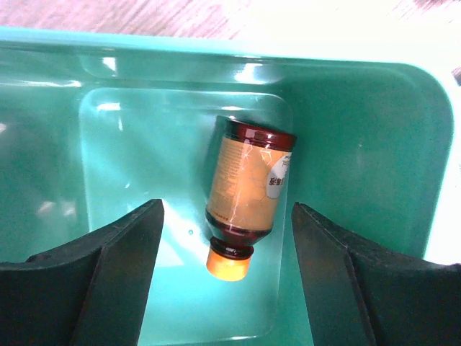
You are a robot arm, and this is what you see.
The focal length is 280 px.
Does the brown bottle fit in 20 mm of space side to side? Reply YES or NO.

NO

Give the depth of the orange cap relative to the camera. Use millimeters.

175 mm

